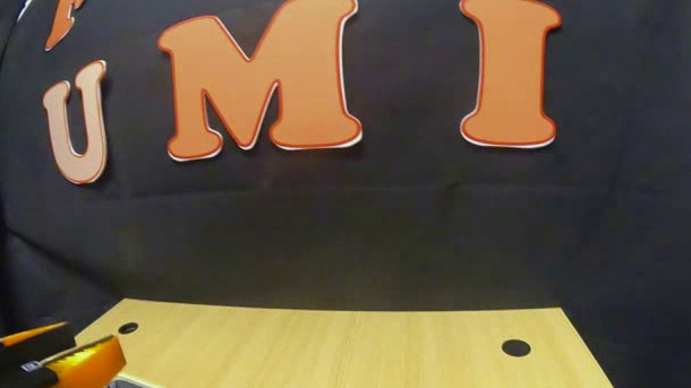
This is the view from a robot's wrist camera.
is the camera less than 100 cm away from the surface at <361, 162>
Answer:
Yes
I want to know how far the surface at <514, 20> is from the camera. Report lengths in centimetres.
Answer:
47.8
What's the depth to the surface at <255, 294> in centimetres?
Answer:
72.6
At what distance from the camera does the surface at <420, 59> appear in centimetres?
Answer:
52.7
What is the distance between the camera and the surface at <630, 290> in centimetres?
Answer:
55.4
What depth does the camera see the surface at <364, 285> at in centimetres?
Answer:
67.5
